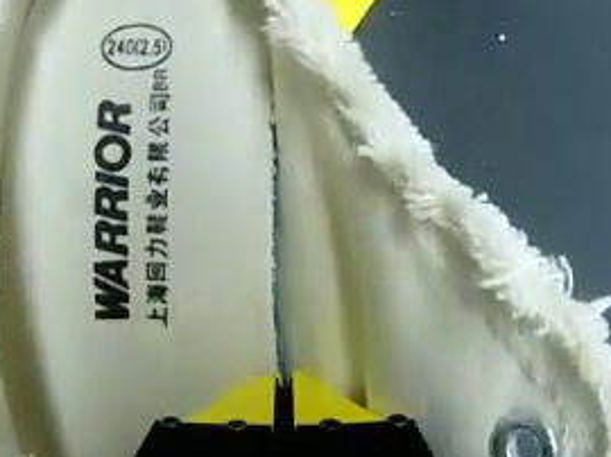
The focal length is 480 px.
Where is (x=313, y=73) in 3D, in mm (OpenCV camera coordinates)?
(2, -28, 82)

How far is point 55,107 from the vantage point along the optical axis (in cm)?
9.4

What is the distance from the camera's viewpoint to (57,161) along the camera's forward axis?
0.094 meters

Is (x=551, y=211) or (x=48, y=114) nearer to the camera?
(x=48, y=114)

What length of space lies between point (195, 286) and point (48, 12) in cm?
7.2

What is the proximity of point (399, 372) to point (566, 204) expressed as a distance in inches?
3.95

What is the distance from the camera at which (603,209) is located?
0.148 m

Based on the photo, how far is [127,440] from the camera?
9.5 cm

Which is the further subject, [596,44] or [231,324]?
[596,44]

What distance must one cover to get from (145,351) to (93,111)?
54 millimetres

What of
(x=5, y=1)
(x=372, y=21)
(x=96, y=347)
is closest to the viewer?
(x=5, y=1)

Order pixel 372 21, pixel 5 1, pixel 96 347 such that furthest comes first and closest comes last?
pixel 372 21, pixel 96 347, pixel 5 1

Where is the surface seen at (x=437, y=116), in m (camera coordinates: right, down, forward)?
(0.040, -0.033, 0.136)

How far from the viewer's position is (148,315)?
0.322 feet

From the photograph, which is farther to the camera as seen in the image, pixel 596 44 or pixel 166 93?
pixel 596 44

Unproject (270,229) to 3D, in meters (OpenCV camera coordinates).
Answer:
(-0.008, 0.000, 0.103)

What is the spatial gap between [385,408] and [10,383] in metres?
0.082

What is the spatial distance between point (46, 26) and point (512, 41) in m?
0.138

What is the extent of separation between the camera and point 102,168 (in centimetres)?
9.7

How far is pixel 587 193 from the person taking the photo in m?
0.146

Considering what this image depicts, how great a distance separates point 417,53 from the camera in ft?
0.440

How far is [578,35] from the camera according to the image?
0.143 meters

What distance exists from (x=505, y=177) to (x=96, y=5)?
126 millimetres
